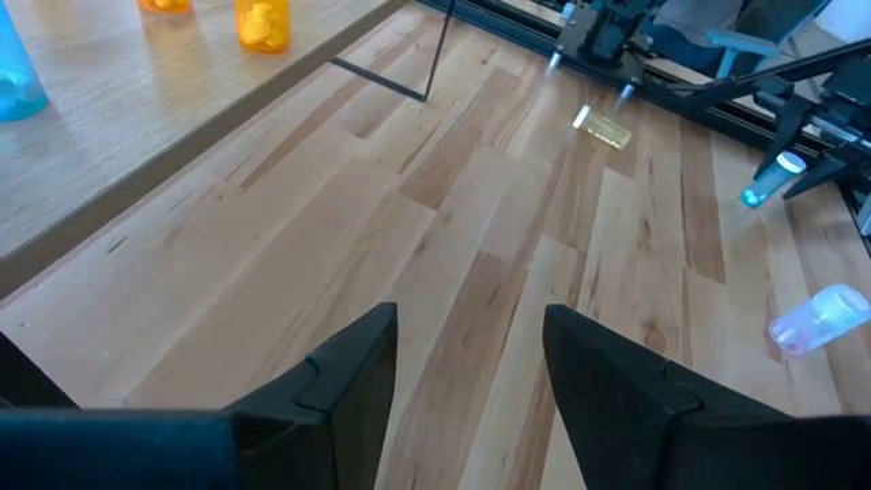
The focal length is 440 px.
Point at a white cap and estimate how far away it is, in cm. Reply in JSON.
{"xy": [791, 161], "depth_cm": 46.9}
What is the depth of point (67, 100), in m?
0.15
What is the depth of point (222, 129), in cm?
17.2
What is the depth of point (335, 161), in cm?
38.6
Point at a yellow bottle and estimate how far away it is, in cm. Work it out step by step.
Pixel: (255, 34)
Edge pixels: (238, 26), (290, 26)
Span in the image = 290 - 238 = 52 px
Physical span ≈ 2.2 cm
Distance = focal length * physical span / span in the image = 440 * 2.2 / 52 = 18.6 cm
